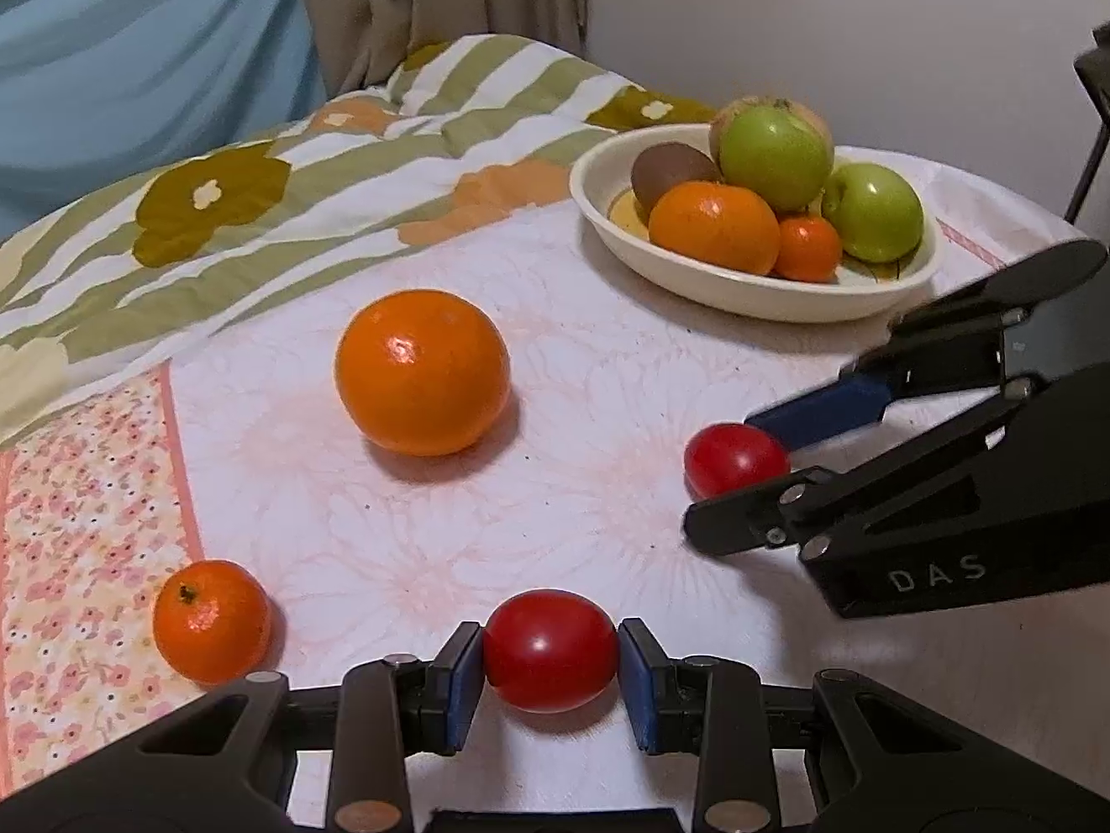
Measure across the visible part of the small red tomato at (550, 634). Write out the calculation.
True size ≈ 2.9 cm
Opposite edges: (550, 589), (550, 713)
Size in the image = 713 − 589 = 124 px
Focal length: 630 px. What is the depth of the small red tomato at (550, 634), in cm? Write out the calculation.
Distance = focal length × true size / size in the image = 630 × 2.9 / 124 = 14.7 cm
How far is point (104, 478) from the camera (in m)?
0.230
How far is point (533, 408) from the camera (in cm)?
24.0
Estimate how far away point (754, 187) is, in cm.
25.4
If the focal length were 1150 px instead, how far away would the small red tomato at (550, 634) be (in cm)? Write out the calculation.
Distance = focal length × true size / size in the image = 1150 × 2.9 / 124 = 26.9 cm
